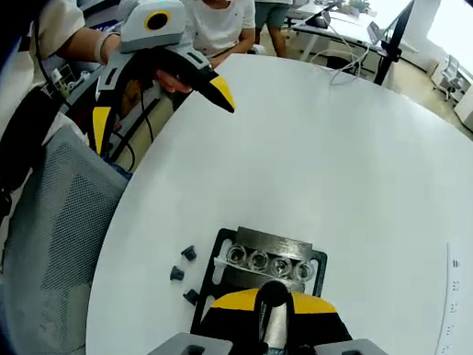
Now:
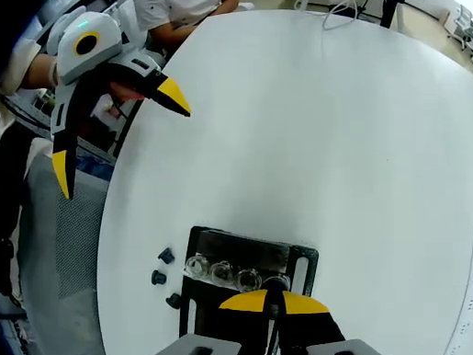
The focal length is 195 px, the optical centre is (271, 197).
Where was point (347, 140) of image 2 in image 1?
[347, 172]
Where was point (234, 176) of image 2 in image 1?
[259, 190]
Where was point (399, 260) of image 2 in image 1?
[388, 264]
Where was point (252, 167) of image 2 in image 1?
[274, 186]
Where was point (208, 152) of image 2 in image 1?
[236, 169]
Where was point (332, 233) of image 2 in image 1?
[337, 240]
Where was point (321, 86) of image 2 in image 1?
[328, 130]
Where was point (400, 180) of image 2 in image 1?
[387, 204]
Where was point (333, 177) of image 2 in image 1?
[337, 198]
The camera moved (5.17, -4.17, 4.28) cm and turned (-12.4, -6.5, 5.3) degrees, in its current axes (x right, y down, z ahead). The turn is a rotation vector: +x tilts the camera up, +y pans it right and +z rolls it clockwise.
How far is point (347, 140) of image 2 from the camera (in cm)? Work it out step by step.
Match in image 1: (347, 172)
Lens distortion: too large to triangulate
Depth by eye ≈ 21.3 cm
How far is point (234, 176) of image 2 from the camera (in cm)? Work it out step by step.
Match in image 1: (259, 190)
Lens distortion: small
Corrected for the turn = (259, 190) rotated by (12.4, 6.5, -5.3) degrees = (279, 147)
Parallax in x = 279 - 234 = 45 px
Pixels from centre = 279 - 271 = 8 px
Depth = (focal length · move right - pixels from centre · move ahead) / parallax = (195 · 5.17 - 8 · 4.28) / 45 = (1008.15 - 34.24) / 45 = 973.91 / 45 = 21.6 cm
